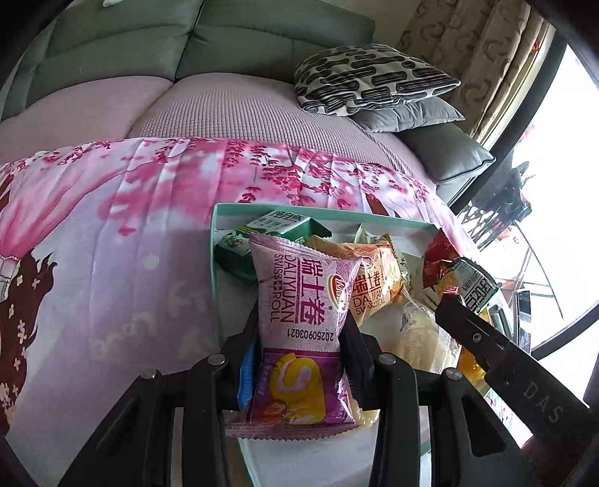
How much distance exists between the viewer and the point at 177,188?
20.3 cm

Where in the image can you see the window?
[543,195]

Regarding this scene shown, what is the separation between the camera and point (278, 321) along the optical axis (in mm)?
94

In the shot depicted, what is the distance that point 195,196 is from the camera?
20.5 cm

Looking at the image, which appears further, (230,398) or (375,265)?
(375,265)

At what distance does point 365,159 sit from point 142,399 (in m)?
0.47

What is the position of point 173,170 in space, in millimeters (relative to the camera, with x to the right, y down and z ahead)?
(-139, -97, 216)

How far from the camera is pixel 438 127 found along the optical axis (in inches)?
21.03

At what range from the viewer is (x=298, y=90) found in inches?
17.85

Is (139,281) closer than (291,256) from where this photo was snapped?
No

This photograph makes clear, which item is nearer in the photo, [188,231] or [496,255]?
[188,231]

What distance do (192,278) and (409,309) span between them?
0.565 ft

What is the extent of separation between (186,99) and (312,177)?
1.114ft

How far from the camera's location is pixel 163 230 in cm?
17.3

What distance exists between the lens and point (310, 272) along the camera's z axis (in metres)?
0.11

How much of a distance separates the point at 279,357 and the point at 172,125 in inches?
15.19

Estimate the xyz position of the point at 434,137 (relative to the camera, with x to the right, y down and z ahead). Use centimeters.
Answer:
(41.0, -36.3, 53.6)

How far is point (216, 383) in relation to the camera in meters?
0.07
